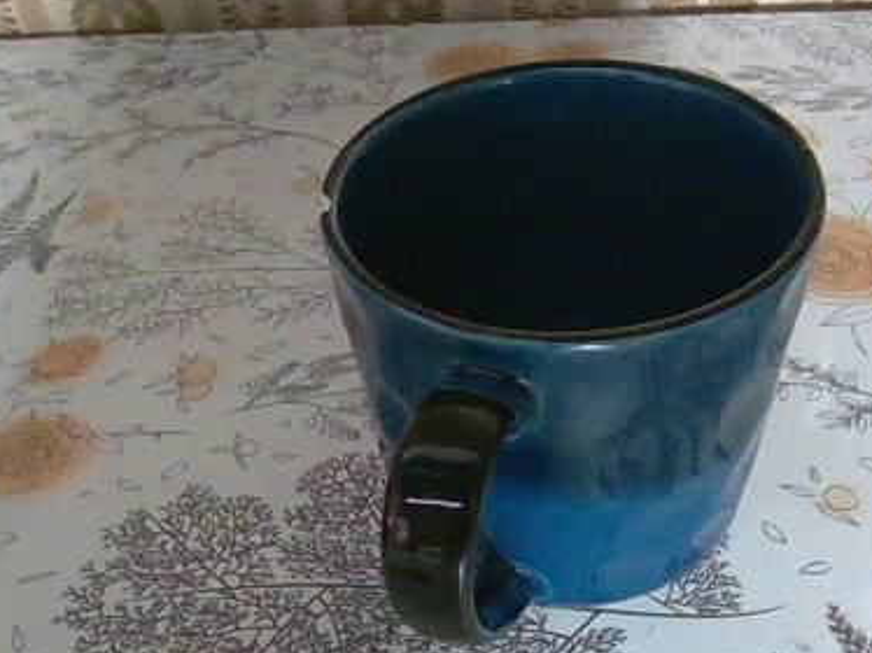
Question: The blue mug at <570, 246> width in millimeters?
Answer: 77 mm, roughly.

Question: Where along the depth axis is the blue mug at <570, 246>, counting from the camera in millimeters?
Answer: Looks like 208 mm.

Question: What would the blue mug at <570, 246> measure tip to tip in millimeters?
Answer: Best guess, 113 mm.

